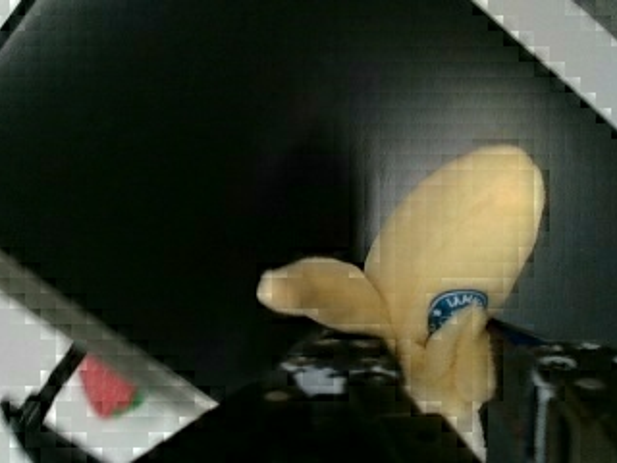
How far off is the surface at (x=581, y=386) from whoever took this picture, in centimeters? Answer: 11.5
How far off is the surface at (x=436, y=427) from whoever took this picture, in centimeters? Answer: 8.8
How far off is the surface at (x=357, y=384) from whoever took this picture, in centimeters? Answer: 11.2
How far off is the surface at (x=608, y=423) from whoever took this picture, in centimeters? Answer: 9.7
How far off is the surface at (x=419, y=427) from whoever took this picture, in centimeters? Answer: 8.8
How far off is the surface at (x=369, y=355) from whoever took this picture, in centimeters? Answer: 12.9
